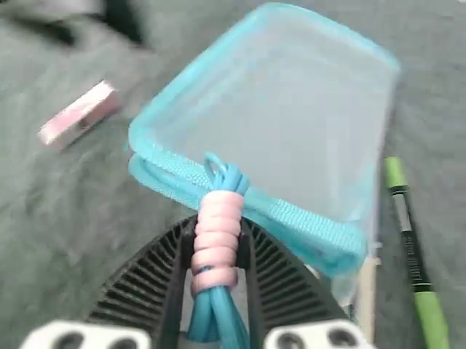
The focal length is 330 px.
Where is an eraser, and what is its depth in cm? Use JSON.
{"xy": [79, 114], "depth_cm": 26.4}
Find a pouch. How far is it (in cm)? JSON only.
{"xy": [291, 123], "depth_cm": 26.7}
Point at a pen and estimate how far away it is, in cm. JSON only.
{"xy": [411, 247], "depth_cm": 22.6}
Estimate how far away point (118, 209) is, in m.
0.243
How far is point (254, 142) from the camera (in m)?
0.256
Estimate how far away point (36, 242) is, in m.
0.233
